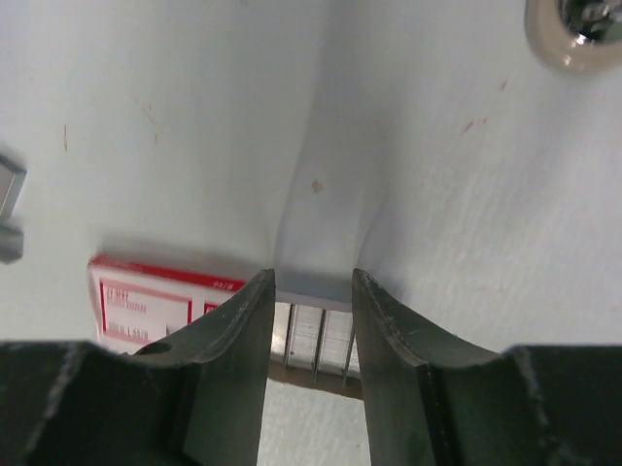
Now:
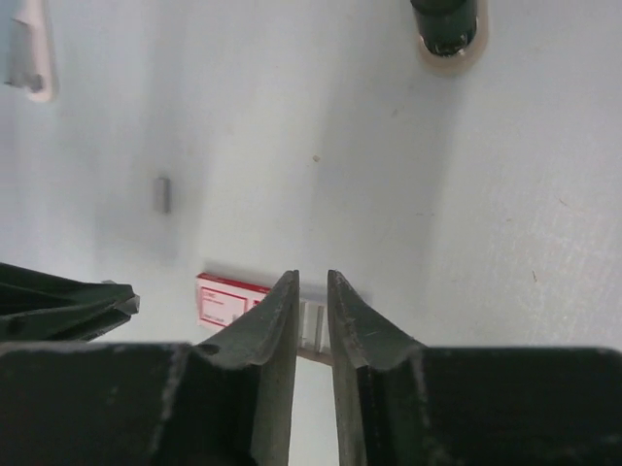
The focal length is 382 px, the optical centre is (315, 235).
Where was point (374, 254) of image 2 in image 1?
hidden
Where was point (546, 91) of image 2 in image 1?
out of view
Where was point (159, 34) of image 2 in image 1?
out of view
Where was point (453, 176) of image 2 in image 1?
[546, 241]
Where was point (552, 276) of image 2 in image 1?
out of view
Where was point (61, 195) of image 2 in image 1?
out of view
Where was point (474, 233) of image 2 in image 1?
[559, 322]
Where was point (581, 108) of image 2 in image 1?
out of view
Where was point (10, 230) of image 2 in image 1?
out of view
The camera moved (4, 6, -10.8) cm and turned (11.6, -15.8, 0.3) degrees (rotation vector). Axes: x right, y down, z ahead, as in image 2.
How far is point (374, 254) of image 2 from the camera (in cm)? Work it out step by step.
In image 1: hidden, so can't triangulate
Depth ~ 23.8 cm
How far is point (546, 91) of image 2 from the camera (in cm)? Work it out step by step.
In image 1: out of view, so can't triangulate
Depth ~ 18.9 cm
